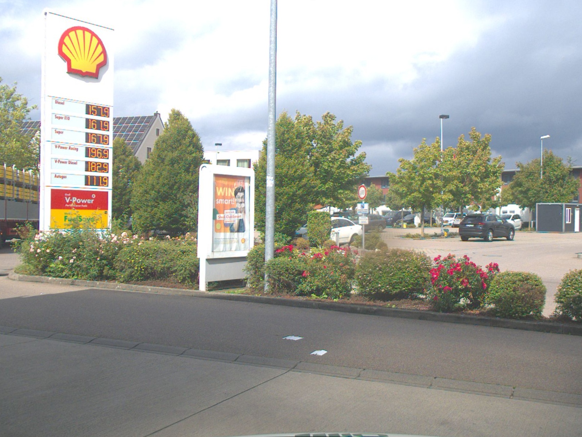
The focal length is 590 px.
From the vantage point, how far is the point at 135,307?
416 inches

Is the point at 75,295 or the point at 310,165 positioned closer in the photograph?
the point at 75,295

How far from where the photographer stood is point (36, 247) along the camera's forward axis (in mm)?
15064

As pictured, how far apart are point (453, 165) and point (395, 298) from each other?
3317 centimetres

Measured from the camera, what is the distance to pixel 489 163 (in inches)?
1671

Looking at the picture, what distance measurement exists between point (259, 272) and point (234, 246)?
104 cm

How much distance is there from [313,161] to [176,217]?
27.2 feet

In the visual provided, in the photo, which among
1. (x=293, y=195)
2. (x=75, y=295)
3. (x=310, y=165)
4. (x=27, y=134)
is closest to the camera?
(x=75, y=295)

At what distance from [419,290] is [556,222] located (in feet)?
143

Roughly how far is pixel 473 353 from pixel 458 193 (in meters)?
37.7

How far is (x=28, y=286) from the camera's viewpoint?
14021 mm

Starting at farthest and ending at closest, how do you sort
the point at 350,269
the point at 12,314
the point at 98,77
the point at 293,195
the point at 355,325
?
the point at 293,195, the point at 98,77, the point at 350,269, the point at 12,314, the point at 355,325

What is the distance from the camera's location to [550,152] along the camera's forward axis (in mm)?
54158

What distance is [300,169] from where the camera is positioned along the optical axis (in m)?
26.5

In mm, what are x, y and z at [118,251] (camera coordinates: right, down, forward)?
(-4226, 756, 14554)

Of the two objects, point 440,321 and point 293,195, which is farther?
point 293,195

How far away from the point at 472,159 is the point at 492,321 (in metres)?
35.2

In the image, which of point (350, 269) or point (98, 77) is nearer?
point (350, 269)

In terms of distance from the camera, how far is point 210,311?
10059 millimetres

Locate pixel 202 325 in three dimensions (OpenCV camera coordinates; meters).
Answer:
(-1.31, 1.51, 8.79)

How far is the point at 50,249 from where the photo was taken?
1502 centimetres

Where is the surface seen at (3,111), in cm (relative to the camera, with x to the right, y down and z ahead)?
(-3050, -1082, 6335)

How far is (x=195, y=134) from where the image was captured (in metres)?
33.9
